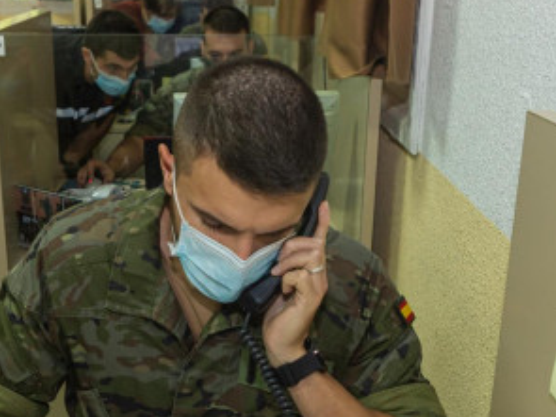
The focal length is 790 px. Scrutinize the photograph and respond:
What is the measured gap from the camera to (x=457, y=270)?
1451 millimetres

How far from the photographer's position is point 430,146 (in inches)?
64.6

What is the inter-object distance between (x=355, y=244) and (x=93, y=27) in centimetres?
237

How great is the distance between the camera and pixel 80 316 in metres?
1.13

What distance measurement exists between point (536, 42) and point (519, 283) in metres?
0.40

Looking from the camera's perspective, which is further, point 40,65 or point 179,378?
point 40,65

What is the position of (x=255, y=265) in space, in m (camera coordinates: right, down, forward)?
(-0.03, 0.07, 1.01)

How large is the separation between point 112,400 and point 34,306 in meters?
0.18

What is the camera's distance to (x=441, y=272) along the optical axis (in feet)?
5.09

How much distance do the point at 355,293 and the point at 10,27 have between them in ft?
4.77

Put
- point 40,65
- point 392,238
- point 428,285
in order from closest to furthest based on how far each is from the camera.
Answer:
point 428,285 < point 392,238 < point 40,65

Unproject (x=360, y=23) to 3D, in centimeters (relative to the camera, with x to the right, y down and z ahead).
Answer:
(18, -41, 178)

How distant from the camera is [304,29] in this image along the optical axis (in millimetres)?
2455

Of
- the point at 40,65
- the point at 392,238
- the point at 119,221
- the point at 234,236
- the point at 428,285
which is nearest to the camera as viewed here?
the point at 234,236

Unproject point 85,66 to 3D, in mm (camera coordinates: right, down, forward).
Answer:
(-638, -468, 2613)

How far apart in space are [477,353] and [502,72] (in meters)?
0.47

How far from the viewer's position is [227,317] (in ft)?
3.69

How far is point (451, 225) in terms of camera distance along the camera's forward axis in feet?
4.89

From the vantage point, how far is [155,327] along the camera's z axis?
3.75 ft

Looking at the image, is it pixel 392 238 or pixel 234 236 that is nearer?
pixel 234 236

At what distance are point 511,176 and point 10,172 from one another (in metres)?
1.31

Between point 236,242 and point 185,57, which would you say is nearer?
point 236,242

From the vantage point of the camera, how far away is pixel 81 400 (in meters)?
1.18
